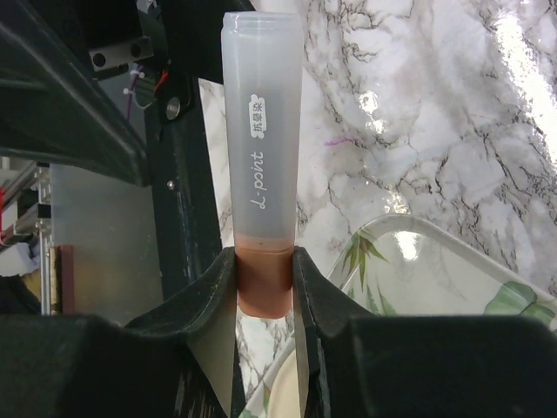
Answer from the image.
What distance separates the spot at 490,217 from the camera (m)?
0.225
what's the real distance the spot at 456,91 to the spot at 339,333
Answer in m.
0.254
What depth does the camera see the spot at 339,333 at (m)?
0.042
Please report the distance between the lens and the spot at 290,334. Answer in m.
0.319
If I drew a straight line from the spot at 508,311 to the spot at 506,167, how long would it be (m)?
0.092
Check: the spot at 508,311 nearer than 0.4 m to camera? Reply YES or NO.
YES.
